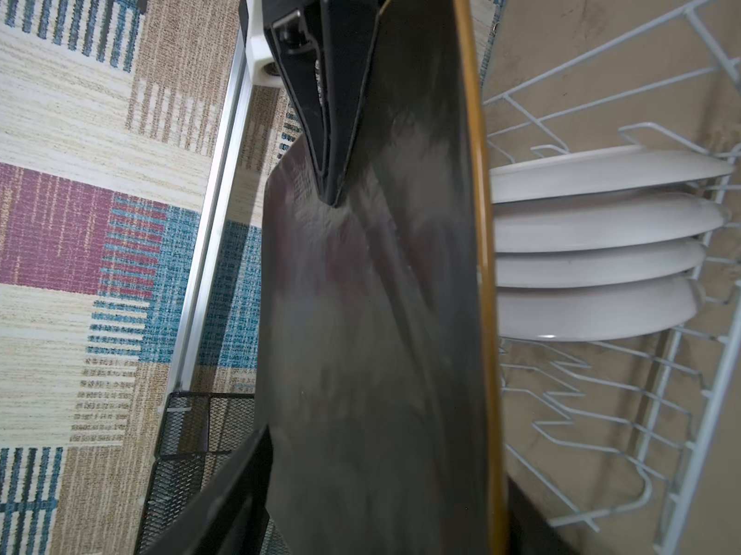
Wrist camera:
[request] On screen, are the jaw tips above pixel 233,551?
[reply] yes
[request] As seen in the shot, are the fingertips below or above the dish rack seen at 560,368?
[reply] below
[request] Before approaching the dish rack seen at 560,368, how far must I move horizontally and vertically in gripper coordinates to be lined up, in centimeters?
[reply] 21.2 to the right / 14.7 down
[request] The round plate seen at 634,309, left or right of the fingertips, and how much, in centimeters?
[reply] 15.5 to the right
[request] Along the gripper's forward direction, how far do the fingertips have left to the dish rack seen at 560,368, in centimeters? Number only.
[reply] 18.4
